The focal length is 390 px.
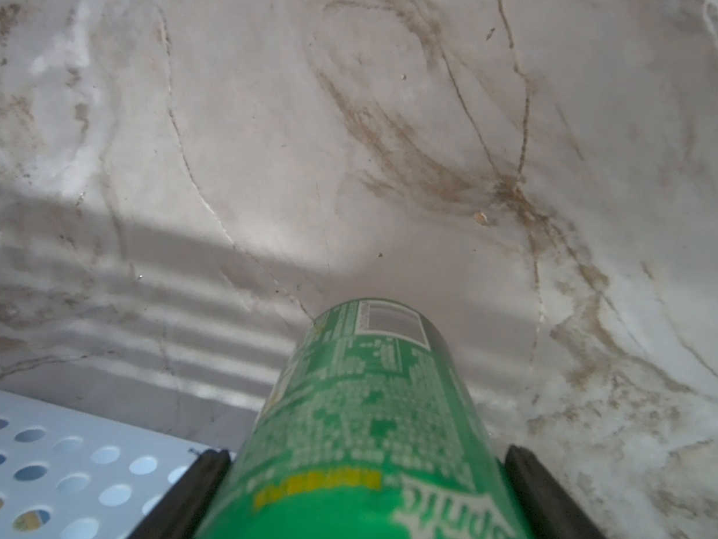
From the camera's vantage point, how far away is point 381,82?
146 millimetres

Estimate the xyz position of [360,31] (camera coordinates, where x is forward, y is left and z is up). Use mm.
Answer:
(144, -1, 84)

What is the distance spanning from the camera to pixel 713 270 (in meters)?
0.15

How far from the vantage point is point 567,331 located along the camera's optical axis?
15.6 cm

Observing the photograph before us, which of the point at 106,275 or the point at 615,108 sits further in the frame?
the point at 106,275

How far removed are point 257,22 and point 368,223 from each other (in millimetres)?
83

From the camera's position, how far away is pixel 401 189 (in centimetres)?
15.2

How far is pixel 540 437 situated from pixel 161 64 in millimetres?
206

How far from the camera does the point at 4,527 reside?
0.361 feet

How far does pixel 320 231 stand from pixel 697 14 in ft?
0.52

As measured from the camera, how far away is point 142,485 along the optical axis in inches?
5.38

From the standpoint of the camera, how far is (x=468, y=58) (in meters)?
0.14

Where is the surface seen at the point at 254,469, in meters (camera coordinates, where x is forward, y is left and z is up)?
(0.066, 0.017, -0.030)

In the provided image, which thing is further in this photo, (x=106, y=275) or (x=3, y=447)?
(x=106, y=275)

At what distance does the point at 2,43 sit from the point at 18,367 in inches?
4.90

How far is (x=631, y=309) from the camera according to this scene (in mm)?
153

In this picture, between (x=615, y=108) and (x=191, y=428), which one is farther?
(x=191, y=428)
